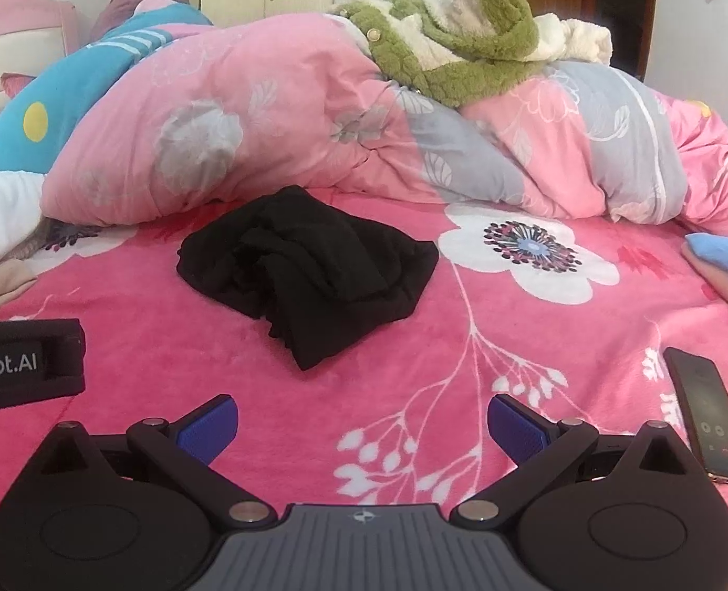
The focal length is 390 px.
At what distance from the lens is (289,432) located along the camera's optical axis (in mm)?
224

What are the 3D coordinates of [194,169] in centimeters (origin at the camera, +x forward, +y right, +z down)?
(37.2, -17.7, -13.2)

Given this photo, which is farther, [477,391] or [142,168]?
[142,168]

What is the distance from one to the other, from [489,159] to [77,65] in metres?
0.58

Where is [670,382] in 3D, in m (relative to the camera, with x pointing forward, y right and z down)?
(0.268, 0.273, 0.076)

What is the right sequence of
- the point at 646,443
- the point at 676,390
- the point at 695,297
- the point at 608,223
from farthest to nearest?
the point at 608,223 > the point at 695,297 > the point at 676,390 > the point at 646,443

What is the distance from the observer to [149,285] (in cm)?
33.3

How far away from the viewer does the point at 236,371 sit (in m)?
0.26

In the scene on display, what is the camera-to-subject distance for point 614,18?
1.52 m

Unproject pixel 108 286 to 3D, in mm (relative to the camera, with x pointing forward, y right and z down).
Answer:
(324, -246, -10)

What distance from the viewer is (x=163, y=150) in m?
0.35

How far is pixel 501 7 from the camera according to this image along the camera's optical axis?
35.3cm

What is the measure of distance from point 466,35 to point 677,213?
19.93 inches

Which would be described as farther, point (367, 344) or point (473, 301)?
point (473, 301)

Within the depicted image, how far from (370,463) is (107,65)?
55.2cm

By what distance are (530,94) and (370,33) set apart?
0.738 feet

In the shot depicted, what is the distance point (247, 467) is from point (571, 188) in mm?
539

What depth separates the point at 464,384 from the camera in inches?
10.56

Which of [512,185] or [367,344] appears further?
[512,185]

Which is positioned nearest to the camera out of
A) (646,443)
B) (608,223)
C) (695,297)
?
(646,443)

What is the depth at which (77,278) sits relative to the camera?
1.087 ft

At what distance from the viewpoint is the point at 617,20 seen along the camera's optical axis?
1.49 metres

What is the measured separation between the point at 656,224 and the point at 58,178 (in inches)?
36.56
